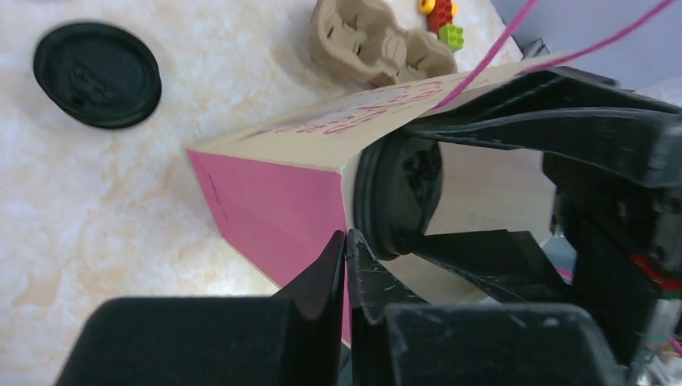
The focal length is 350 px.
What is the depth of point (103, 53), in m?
0.318
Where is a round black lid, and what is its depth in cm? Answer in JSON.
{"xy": [96, 74], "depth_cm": 31.4}
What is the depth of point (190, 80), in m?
0.392
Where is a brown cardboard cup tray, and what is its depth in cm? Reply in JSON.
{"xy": [378, 44], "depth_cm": 43.1}
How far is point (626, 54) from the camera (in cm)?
62.8
